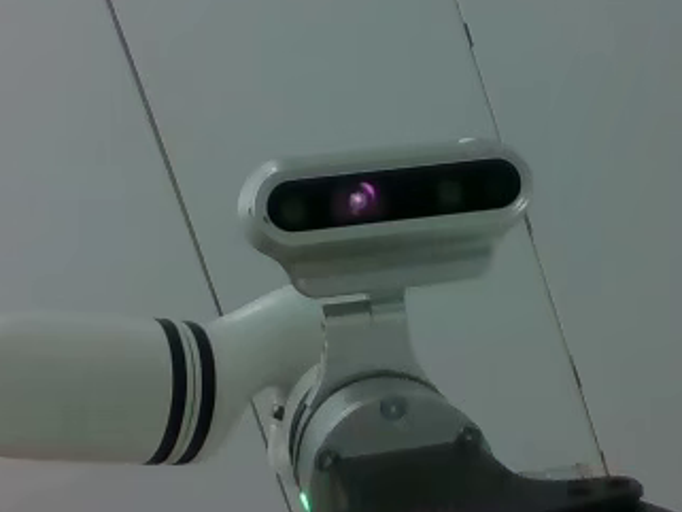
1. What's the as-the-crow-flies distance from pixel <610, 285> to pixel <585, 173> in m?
0.13 m
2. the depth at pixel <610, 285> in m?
1.42 m
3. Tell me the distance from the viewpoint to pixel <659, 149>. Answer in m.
1.39 m
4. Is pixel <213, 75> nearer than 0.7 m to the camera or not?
No
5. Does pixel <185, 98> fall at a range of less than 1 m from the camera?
No
